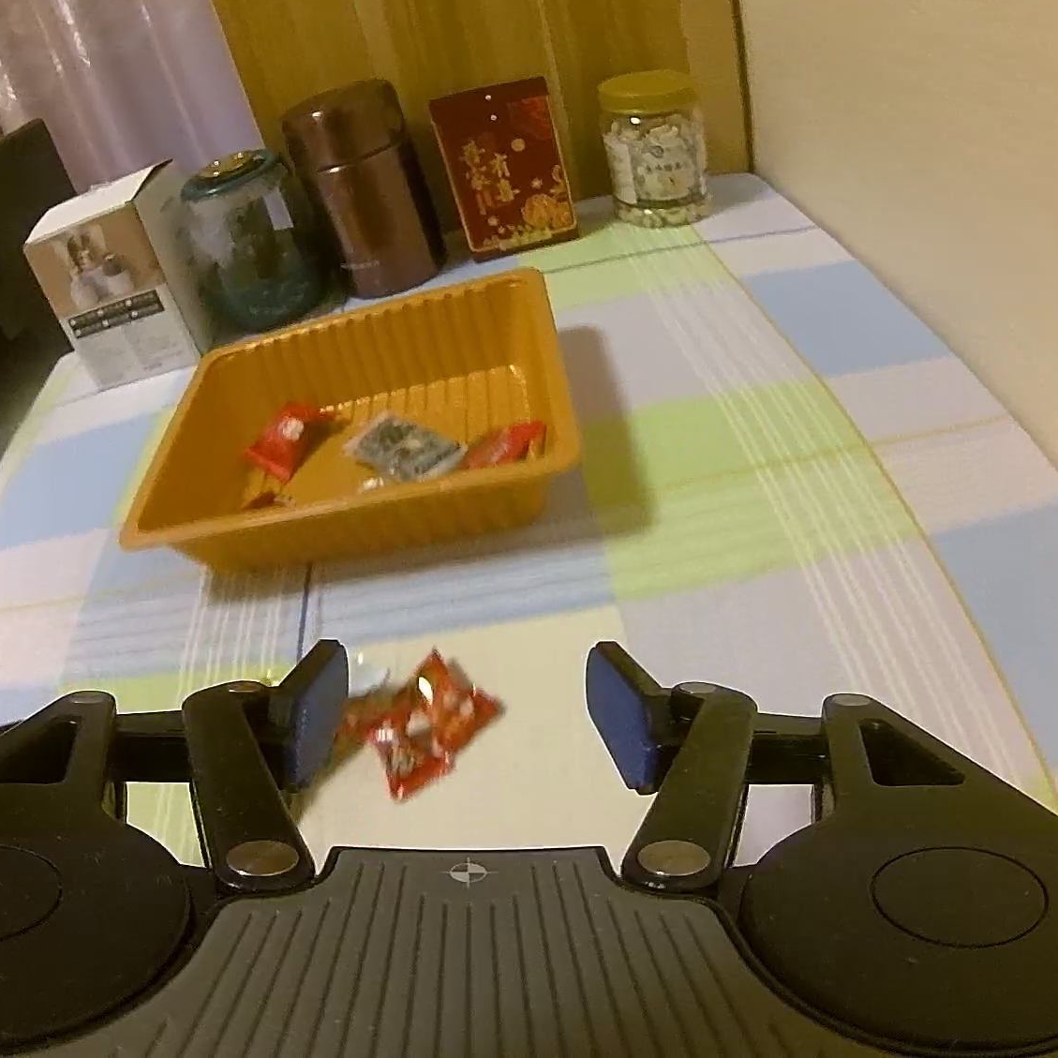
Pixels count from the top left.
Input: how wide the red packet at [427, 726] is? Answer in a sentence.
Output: It's about 3.9 cm across.
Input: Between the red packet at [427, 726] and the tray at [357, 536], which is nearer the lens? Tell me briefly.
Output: The red packet.
